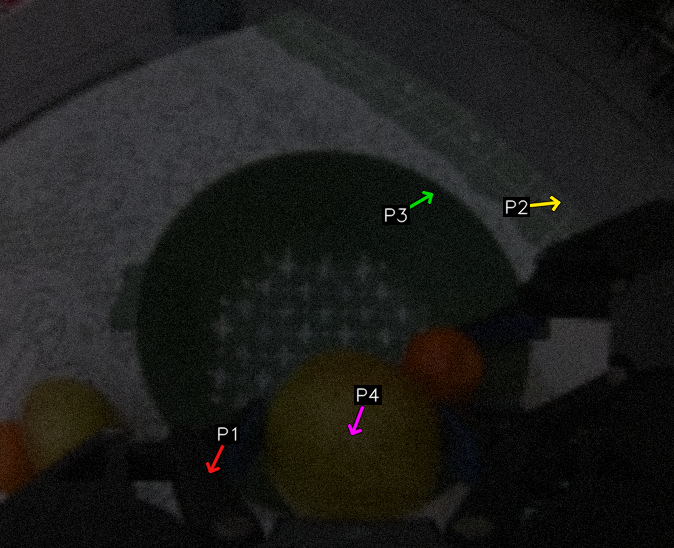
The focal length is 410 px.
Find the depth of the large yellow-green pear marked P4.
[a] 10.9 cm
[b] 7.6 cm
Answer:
a
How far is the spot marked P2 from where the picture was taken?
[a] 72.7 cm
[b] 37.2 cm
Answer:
b
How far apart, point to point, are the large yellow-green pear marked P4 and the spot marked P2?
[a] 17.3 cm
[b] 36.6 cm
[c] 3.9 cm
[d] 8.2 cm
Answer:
b
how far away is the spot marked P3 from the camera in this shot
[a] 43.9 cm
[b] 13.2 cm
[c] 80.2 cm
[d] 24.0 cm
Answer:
d
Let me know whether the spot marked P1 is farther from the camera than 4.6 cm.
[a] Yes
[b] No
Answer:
a
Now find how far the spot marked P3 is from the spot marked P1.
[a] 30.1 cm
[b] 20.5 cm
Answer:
b
